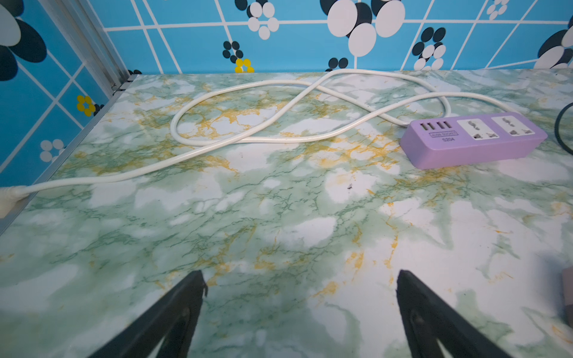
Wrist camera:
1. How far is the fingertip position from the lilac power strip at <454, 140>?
Something like 24.1 cm.
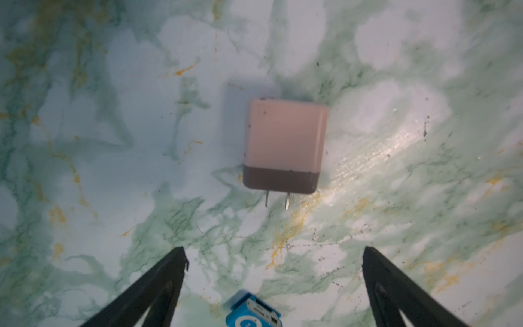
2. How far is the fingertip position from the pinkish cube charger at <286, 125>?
Something like 6.4 cm.
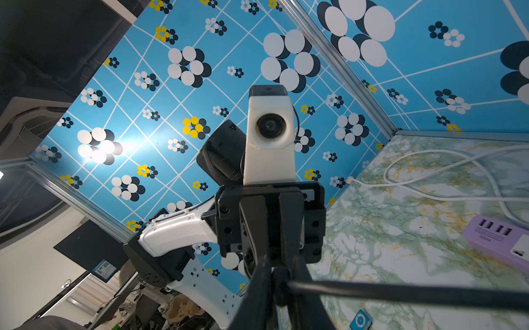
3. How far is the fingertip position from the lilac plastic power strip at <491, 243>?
Something like 40.8 cm.
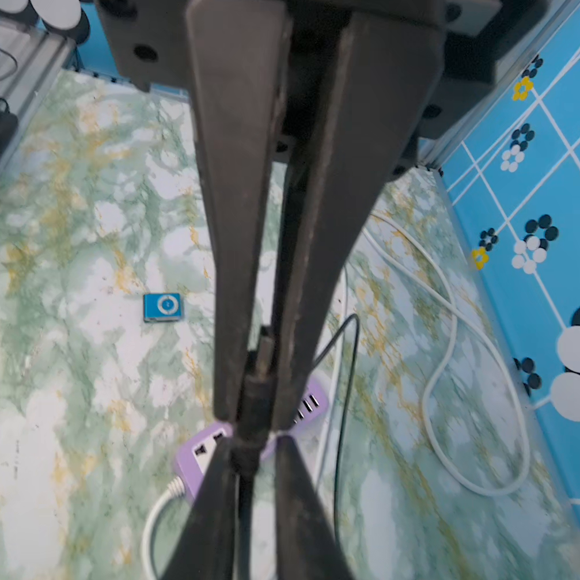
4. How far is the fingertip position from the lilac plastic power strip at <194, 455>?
Something like 28.8 cm.
